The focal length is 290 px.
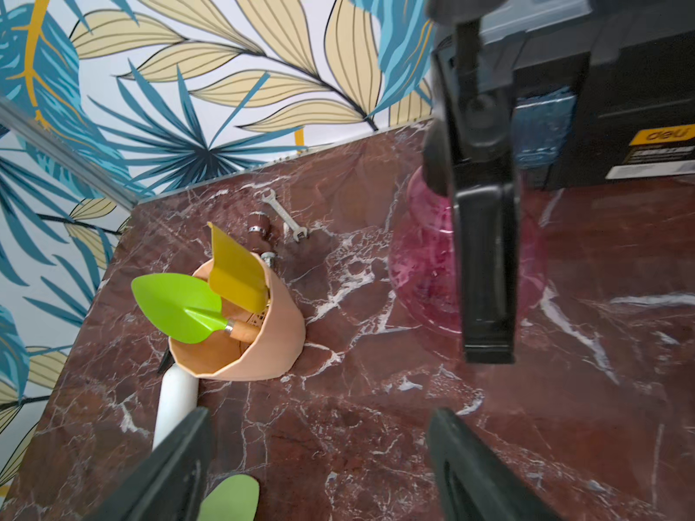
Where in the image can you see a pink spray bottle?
(420, 271)

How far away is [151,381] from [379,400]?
0.369 meters

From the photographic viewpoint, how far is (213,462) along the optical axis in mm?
362

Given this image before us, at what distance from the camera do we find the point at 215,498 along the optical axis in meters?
0.340

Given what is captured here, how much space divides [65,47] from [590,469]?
0.851 m

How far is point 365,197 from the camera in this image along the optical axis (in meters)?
0.481

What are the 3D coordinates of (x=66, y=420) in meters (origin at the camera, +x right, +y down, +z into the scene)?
(-0.486, 0.257, 0.460)

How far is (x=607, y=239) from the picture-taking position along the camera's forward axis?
1.151 feet

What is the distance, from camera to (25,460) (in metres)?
0.448

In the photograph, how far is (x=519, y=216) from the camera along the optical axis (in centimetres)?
14.7

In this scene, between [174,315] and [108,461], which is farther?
[108,461]

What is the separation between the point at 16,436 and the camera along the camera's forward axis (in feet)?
1.612

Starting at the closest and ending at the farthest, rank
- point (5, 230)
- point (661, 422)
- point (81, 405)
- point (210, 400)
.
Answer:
point (661, 422), point (210, 400), point (81, 405), point (5, 230)

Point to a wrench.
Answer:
[285, 215]

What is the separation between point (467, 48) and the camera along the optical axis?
0.140 meters

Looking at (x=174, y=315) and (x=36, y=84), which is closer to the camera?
(x=174, y=315)

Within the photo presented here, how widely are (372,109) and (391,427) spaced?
47.6cm

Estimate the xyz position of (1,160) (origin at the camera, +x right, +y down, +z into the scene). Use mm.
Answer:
(-681, -183, 504)

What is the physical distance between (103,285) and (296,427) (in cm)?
55.3
